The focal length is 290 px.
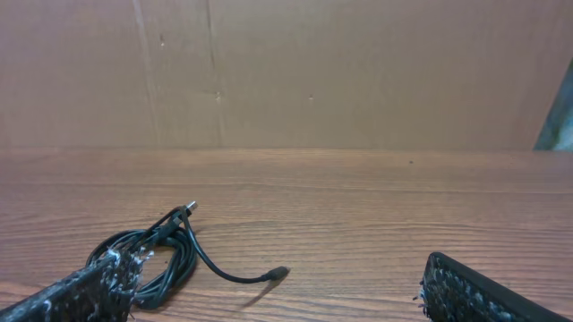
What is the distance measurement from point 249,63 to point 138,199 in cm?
31.9

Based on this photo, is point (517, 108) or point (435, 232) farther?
point (517, 108)

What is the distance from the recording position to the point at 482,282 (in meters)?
0.072

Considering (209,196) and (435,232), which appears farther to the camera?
(209,196)

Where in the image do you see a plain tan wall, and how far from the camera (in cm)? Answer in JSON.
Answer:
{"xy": [359, 72], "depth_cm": 56.3}

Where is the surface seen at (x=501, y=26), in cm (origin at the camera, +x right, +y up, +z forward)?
(38.7, 23.6, 51.0)

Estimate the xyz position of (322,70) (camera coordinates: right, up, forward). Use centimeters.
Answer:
(7.5, 17.4, 56.5)

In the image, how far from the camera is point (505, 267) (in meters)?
0.322

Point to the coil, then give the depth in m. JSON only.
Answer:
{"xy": [158, 255], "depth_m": 0.353}

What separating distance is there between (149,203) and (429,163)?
0.505 meters

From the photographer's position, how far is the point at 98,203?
45.8cm

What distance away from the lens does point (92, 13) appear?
21.53 inches

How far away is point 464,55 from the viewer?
53.5cm

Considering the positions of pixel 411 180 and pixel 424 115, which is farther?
pixel 424 115

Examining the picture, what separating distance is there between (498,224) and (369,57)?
0.348 meters

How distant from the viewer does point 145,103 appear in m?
0.615

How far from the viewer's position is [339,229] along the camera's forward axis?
388 mm

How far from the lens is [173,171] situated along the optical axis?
21.67 inches

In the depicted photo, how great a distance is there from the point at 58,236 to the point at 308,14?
0.524m
